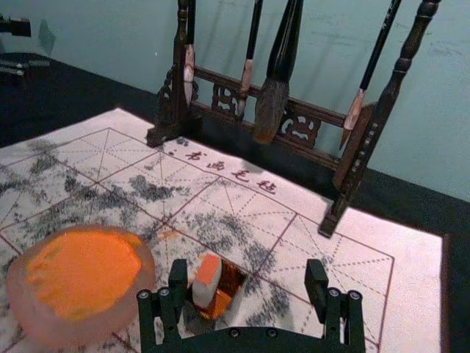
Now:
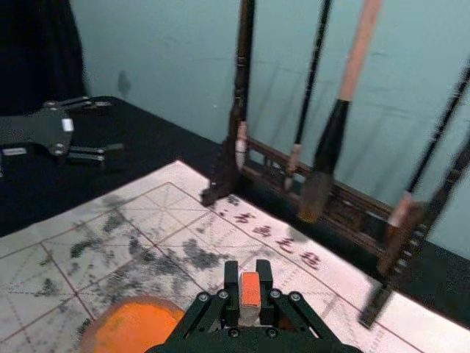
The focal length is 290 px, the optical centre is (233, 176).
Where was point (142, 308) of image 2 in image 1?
[86, 235]
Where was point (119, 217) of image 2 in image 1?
[50, 159]
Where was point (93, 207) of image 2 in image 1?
[16, 151]
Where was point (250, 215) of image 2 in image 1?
[201, 153]
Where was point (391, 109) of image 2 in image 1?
[336, 37]
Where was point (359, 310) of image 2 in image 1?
[318, 224]
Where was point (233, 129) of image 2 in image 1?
[179, 59]
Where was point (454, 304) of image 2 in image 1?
[399, 213]
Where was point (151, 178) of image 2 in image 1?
[87, 124]
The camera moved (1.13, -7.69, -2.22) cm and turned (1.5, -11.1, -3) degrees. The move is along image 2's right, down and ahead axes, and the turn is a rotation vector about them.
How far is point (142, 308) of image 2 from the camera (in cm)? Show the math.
Match in image 1: (86, 235)
Lens distortion: small
Corrected for the turn = (86, 235) rotated by (-1.5, 11.1, 3) degrees = (148, 232)
Disparity in y = 232 − 308 = -76 px
Pixels from centre = 232 − 176 = 56 px
Depth = (focal length × move down − pixels from centre × move ahead) ÷ disparity = (290 × (-7.69) − 56 × (-2.22)) ÷ (-76) = (-2230.1 − (-124.32)) ÷ (-76) = -2105.78 ÷ (-76) = 27.7 cm
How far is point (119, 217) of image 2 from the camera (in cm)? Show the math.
Match in image 1: (50, 159)
Lens distortion: small
Corrected for the turn = (50, 159) rotated by (-1.5, 11.1, 3) degrees = (122, 161)
Disparity in y = 161 − 217 = -56 px
Pixels from centre = 161 − 176 = -15 px
Depth = (focal length × move down − pixels from centre × move ahead) ÷ disparity = (290 × (-7.69) − (-15) × (-2.22)) ÷ (-56) = (-2230.1 − 33.3) ÷ (-56) = -2263.4 ÷ (-56) = 40.4 cm
